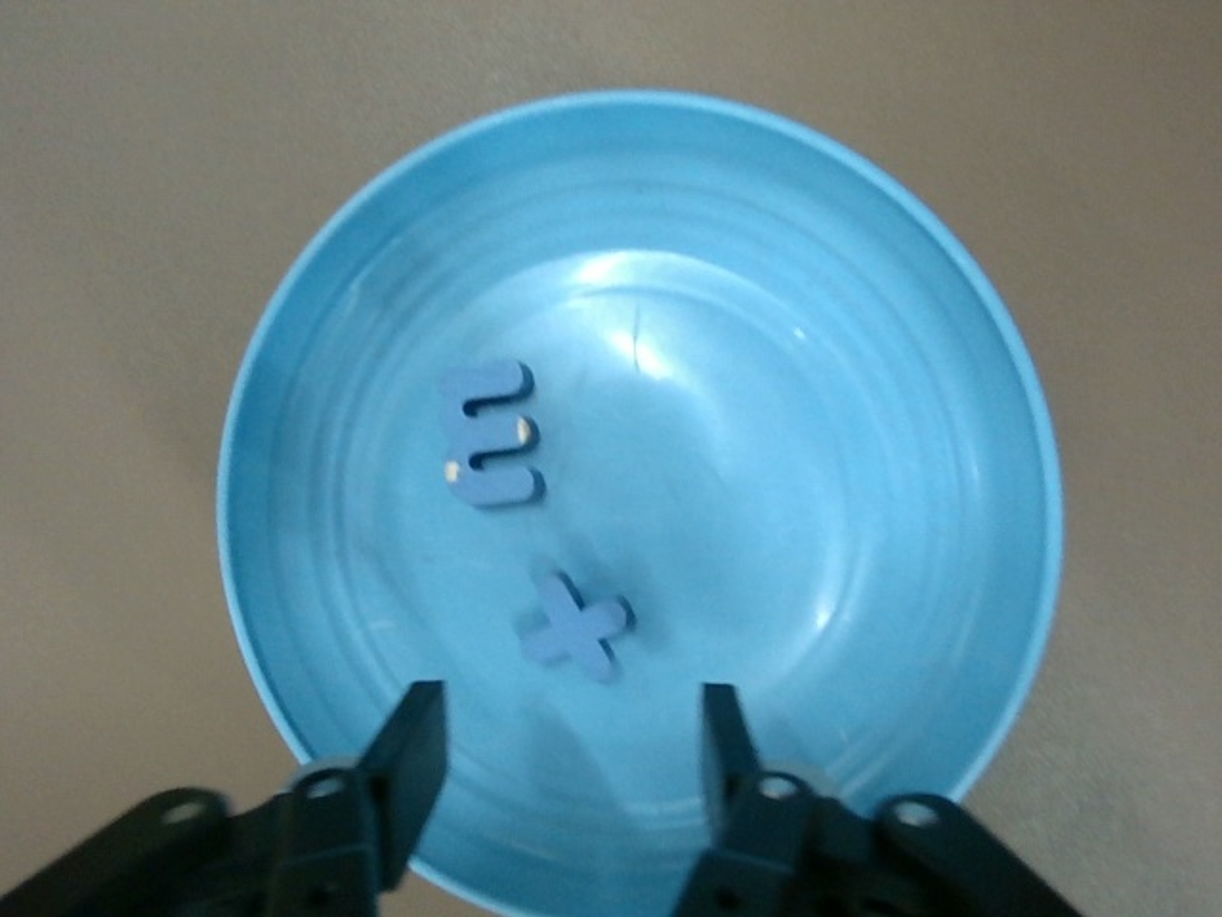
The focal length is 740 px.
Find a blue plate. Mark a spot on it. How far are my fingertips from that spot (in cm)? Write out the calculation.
Where the fingertips would meet: pixel (570, 746), depth ~ 16.4 cm
Blue plate: pixel (795, 453), depth ~ 18.4 cm
Forward = object depth - fingertip depth = 18.4 - 16.4 = 2.0 cm
Right of the fingertips ~ 5.5 cm
Down from the fingertips ~ -6.5 cm
Distance = sqrt(forward**2 + right**2 + down**2) = sqrt(2.0**2 + 5.5**2 + (-6.5)**2) = 8.7 cm
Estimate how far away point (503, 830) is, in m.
0.190
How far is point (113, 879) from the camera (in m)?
0.092
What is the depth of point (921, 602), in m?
0.176
